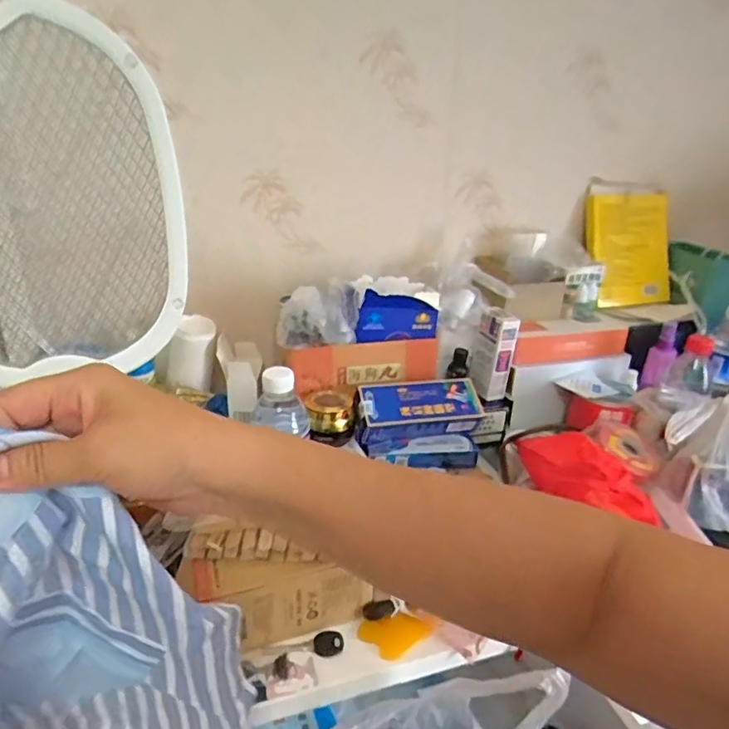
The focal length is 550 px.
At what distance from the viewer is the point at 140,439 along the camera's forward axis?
9.94 inches

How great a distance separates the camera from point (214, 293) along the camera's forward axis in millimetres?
779

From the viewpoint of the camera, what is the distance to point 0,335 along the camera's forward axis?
0.43 meters

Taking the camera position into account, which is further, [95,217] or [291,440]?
[95,217]

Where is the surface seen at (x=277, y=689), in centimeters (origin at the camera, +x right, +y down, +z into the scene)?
(-7.6, 28.6, 48.3)

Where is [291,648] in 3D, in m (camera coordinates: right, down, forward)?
(-0.070, 0.270, 0.521)

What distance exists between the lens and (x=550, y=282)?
2.648 feet

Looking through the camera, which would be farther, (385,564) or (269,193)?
(269,193)

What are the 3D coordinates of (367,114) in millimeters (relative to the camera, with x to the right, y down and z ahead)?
(4, -343, 752)

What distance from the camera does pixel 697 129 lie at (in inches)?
31.10

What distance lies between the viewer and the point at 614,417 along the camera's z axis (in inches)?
29.24

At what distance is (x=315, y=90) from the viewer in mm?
708

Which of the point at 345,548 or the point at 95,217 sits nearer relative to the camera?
the point at 345,548

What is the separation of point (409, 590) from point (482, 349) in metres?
0.52

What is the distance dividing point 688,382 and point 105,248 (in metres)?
0.74

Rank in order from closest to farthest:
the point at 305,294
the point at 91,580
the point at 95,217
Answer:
the point at 91,580, the point at 95,217, the point at 305,294

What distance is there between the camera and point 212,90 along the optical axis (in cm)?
67.6

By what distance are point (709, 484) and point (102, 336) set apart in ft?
2.14

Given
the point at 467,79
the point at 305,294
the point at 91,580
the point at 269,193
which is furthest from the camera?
the point at 467,79

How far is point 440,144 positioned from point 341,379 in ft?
1.24

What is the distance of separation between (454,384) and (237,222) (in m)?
0.36

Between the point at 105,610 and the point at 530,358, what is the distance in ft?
2.07

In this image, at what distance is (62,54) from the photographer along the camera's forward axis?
0.38 metres
